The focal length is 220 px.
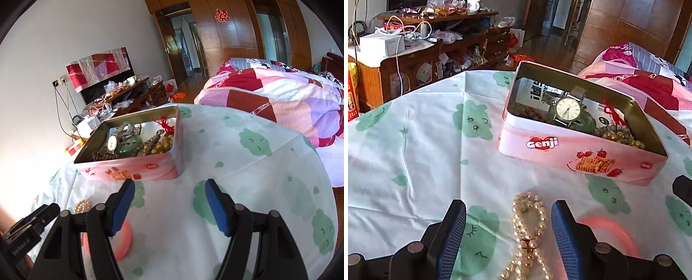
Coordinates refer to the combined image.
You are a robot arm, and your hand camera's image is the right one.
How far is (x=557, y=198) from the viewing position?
0.635 ft

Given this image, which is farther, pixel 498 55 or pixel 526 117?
pixel 498 55

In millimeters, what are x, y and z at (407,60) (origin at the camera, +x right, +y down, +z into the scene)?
(-566, -412, 953)

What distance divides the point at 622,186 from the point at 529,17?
10.510 ft

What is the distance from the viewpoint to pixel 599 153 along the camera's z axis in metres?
0.210

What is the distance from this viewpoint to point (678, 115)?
0.625 metres

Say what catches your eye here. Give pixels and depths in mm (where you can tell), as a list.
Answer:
- pearl necklace (527, 252)
- pink bangle (615, 232)
- green bangle (587, 124)
- wristwatch (568, 109): 253 mm
- table (392, 159): 172 mm
- cluttered wooden TV cabinet (437, 47)

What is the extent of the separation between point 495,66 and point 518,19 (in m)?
1.331

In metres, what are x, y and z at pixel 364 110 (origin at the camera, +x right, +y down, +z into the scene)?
(-0.930, -0.189, 1.065)

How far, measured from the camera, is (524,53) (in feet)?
8.494

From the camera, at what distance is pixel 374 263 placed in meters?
0.061

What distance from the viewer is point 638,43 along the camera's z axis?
2.421 metres

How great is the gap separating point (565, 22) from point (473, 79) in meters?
4.173

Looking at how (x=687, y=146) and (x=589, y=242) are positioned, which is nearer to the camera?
(x=589, y=242)

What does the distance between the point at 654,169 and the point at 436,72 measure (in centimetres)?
135.4

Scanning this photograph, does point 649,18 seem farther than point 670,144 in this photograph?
Yes

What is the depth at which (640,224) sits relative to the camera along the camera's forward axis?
0.188m

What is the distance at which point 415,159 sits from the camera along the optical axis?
0.182 metres
